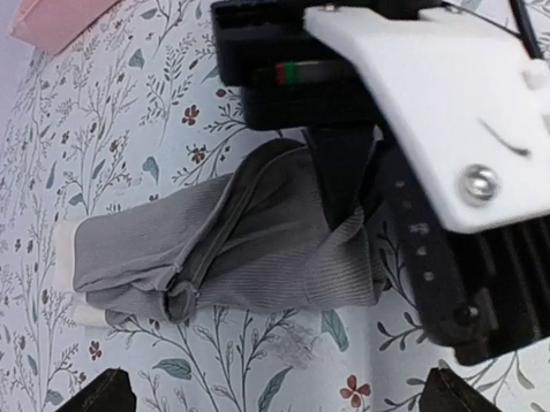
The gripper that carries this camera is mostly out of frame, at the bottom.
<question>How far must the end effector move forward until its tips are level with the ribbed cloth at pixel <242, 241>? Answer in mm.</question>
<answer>115</answer>
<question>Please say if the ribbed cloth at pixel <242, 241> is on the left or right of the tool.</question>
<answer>left</answer>
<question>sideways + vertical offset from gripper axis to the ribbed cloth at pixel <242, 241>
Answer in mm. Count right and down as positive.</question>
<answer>(-19, 24)</answer>
